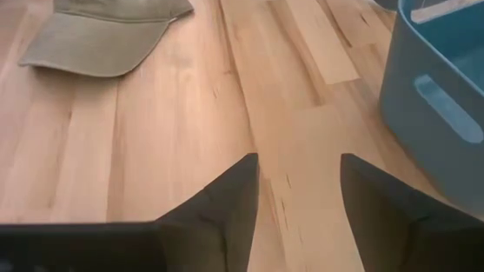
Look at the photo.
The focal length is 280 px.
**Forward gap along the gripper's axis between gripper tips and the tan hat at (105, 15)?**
About 25.0 cm.

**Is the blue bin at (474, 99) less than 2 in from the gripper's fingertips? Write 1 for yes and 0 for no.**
0

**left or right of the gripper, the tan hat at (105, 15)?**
Left.

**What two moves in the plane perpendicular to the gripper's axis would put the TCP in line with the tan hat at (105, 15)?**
Left: 21.1 cm and up: 5.3 cm.

